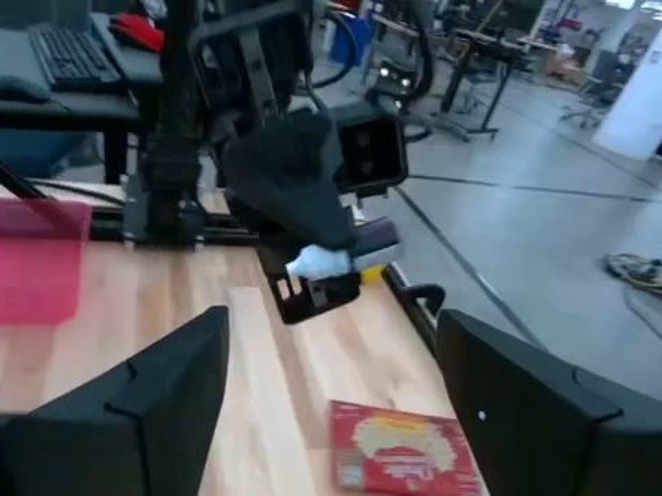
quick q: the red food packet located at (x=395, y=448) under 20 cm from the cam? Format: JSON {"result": false}
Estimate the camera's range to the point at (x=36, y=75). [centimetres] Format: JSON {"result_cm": 95.8}
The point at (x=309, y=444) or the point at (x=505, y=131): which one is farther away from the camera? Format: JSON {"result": "point at (x=505, y=131)"}
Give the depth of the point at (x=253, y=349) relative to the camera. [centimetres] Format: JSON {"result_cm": 57.2}
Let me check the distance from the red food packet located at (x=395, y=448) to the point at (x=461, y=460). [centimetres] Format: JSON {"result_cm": 7.6}
